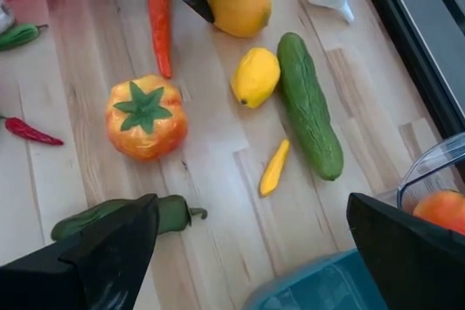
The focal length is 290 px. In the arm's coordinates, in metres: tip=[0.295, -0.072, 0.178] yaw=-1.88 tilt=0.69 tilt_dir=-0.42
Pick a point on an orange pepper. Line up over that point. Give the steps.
Orange pepper: pixel (145, 118)
Spot straight below the gripper: (221, 236)
Gap right in the picture ≈ -0.069 m
Gap up in the picture ≈ 0.092 m
Picture right, in the arm's axes = (cos(yaw), sin(yaw)) = (cos(-1.88), sin(-1.88)) = (-0.304, -0.953)
Picture up, in the arm's axes = (-sin(yaw), cos(yaw)) = (0.953, -0.304)
Move = gap right · picture right + gap up · picture up = -0.069 · (-0.304, -0.953) + 0.092 · (0.953, -0.304) = (0.109, 0.038) m
Target = tip + move = (0.295, -0.072) + (0.109, 0.038) = (0.404, -0.034) m
Length of the move = √(0.109² + 0.038²) = 0.115 m
Already lined up (within 0.02 m)? 0.115 ≥ 0.02, so no
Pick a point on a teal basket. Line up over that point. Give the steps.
Teal basket: pixel (328, 288)
Spot straight below the gripper: (221, 236)
Gap right in the picture ≈ 0.106 m
Gap up in the picture ≈ -0.049 m
Picture right, in the arm's axes = (cos(yaw), sin(yaw)) = (cos(-1.88), sin(-1.88)) = (-0.304, -0.953)
Picture up, in the arm's axes = (-sin(yaw), cos(yaw)) = (0.953, -0.304)
Move = gap right · picture right + gap up · picture up = 0.106 · (-0.304, -0.953) + (-0.049) · (0.953, -0.304) = (-0.079, -0.086) m
Target = tip + move = (0.295, -0.072) + (-0.079, -0.086) = (0.216, -0.158) m
Length of the move = √((-0.079)² + (-0.086)²) = 0.117 m
Already lined up (within 0.02 m)? 0.117 ≥ 0.02, so no
